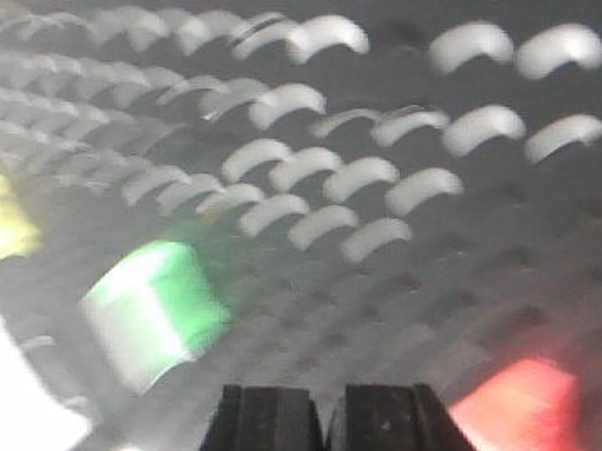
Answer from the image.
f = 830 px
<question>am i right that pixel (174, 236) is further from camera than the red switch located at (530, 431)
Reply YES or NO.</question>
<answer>YES</answer>
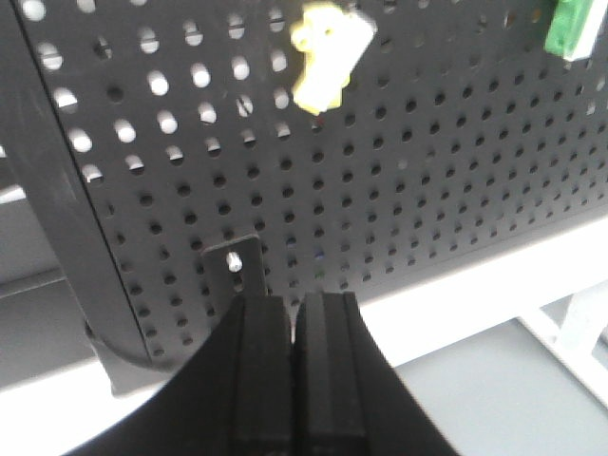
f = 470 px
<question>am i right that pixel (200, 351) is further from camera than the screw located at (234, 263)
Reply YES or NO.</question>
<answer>NO</answer>
